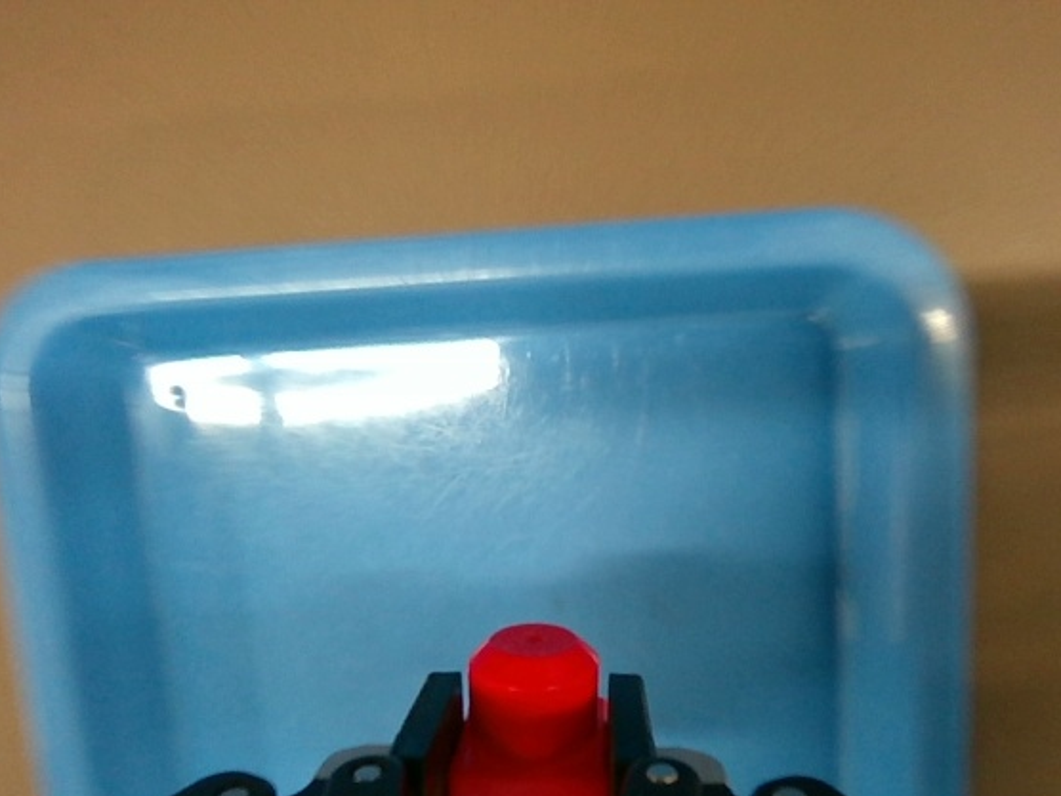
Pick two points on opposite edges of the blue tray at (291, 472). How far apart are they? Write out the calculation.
Real size ≈ 26.3 cm
Opposite edges: (3, 535), (967, 542)
Size in pixels = √((967 − 3)² + (542 − 535)²) = 964 px
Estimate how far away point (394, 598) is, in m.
0.23
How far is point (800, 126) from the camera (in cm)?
21.2
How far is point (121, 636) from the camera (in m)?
0.22
